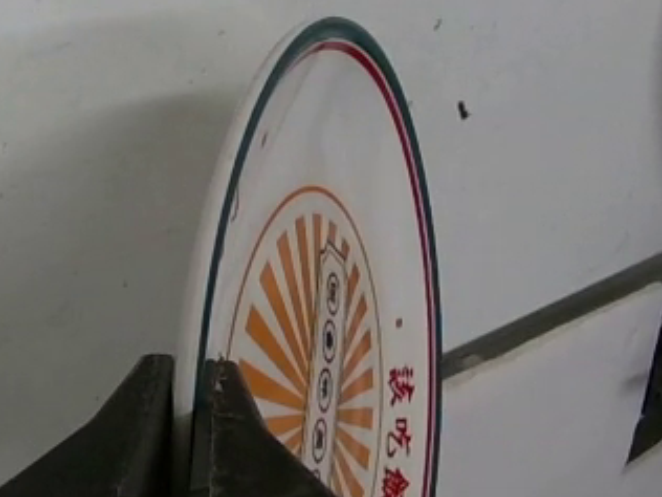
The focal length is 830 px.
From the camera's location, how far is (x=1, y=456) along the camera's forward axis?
239mm

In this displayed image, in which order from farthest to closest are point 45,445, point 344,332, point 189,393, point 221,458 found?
point 45,445 > point 344,332 > point 189,393 > point 221,458

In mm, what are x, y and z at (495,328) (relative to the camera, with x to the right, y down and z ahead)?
(74, 37, 391)

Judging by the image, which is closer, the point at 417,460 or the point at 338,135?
the point at 338,135

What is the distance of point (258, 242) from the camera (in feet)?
0.597

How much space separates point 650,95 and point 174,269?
0.266 meters

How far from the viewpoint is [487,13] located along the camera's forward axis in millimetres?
327

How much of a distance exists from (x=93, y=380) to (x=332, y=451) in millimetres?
86

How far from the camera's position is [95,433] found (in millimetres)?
100

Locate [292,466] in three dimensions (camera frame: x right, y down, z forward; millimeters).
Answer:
(-4, 25, 92)

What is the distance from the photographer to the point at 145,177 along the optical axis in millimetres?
247

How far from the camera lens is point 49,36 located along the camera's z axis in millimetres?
215

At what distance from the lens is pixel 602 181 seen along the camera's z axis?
0.413 meters

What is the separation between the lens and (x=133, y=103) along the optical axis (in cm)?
23.7

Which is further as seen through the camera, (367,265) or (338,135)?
(367,265)

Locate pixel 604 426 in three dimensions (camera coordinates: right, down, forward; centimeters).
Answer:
(15.1, 10.0, 47.9)

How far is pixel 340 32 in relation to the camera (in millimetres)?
191

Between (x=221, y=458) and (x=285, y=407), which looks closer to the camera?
(x=221, y=458)

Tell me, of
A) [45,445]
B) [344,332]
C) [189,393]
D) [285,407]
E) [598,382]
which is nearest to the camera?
[189,393]

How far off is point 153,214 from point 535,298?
0.715ft

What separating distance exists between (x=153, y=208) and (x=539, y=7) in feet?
0.612

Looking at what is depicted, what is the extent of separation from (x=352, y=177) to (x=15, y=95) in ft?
0.303

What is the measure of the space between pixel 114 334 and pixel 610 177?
10.48 inches
